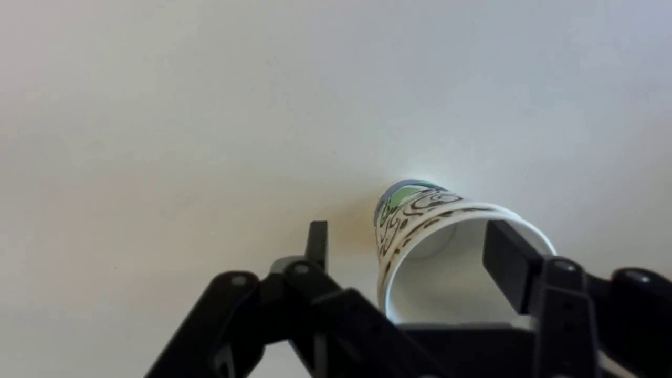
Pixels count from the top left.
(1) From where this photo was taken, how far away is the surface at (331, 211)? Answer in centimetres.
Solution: 30.5 centimetres from the camera.
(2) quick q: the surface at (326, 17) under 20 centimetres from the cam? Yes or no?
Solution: No
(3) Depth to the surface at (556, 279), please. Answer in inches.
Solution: I'd estimate 4.4 inches.
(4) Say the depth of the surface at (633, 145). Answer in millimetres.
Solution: It's 304 millimetres away.
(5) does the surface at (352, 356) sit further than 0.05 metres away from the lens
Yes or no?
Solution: Yes
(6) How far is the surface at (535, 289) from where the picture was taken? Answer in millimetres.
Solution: About 119 millimetres from the camera.
